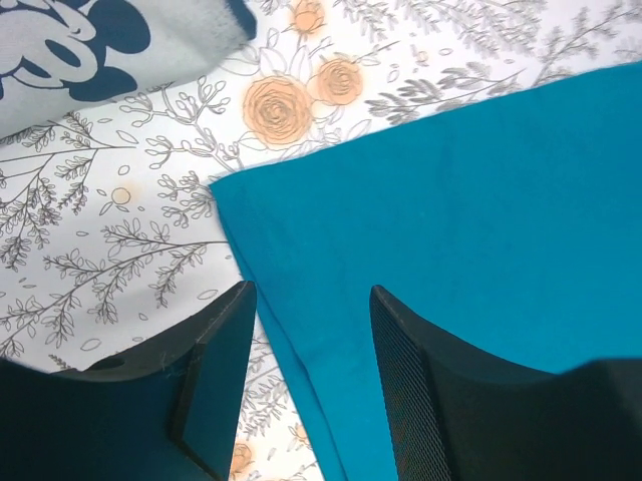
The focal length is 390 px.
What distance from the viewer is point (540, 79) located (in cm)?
26.2

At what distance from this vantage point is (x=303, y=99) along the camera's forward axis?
8.84 inches

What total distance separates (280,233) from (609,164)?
24.5cm

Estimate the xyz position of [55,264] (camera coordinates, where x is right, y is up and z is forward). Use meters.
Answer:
(-0.134, -0.010, 0.202)

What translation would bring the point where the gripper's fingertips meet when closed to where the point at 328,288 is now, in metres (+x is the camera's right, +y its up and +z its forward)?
(0.011, -0.009, 0.091)

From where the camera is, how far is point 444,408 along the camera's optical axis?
0.205 ft

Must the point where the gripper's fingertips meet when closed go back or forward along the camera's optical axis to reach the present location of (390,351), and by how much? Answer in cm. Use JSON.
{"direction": "back", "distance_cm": 4.4}

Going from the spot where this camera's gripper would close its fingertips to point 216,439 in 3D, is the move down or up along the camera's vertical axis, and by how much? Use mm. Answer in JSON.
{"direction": "down", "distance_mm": 29}

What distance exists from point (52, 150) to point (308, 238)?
0.463 feet

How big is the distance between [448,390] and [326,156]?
0.19 metres

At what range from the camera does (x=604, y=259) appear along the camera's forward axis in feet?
0.95

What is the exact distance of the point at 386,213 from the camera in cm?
24.4

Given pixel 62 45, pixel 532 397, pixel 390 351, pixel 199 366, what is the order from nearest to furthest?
pixel 532 397
pixel 199 366
pixel 390 351
pixel 62 45

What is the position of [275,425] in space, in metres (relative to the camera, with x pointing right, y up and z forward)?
(-0.023, -0.113, 0.243)

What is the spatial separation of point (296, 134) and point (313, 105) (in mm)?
20

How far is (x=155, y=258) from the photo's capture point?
0.21 metres

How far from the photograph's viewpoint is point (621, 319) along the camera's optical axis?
302 mm

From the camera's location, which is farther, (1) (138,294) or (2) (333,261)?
(2) (333,261)

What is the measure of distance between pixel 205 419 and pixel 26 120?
0.552ft

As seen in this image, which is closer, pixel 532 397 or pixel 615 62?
pixel 532 397

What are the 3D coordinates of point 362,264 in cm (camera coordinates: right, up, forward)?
(3.1, -1.2, 24.4)

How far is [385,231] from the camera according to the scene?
245mm

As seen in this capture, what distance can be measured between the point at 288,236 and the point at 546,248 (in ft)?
0.61

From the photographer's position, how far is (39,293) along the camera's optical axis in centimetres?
20.2

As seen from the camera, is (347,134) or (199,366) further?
(347,134)

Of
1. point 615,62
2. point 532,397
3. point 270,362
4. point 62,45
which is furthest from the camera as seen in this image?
point 615,62

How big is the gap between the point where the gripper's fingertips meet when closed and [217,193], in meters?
0.10
